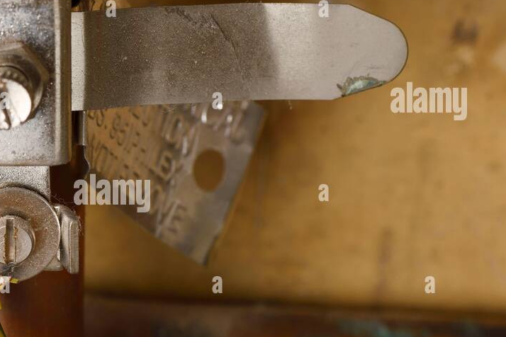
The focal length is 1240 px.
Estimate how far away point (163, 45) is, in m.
0.125
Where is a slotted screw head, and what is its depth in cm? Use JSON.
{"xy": [6, 98], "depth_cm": 11.6}
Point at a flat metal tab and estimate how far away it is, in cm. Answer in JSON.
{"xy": [231, 53], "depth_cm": 12.6}
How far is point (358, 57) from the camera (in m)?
0.127
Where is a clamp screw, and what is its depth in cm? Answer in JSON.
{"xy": [7, 84], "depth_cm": 11.5}
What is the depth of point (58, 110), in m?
0.119
